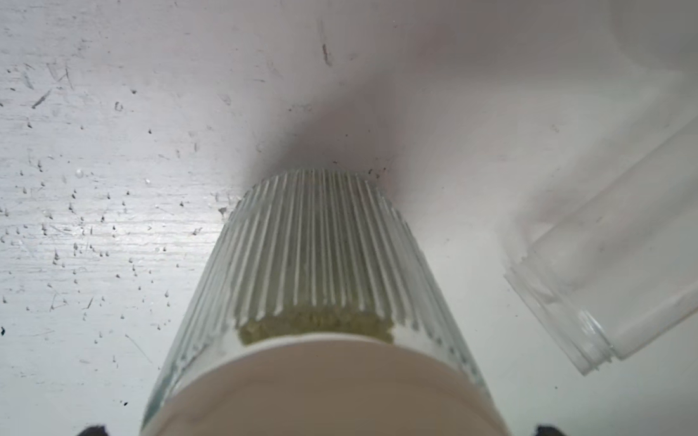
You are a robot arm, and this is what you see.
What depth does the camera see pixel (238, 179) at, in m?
Roughly 0.19 m.
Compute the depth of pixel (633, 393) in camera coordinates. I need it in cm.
It's about 26 cm away.
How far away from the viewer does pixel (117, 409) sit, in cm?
It's 23 cm away.
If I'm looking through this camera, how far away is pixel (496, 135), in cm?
20 cm or so.
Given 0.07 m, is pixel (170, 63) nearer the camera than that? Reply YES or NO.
NO
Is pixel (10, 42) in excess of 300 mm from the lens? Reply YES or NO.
NO
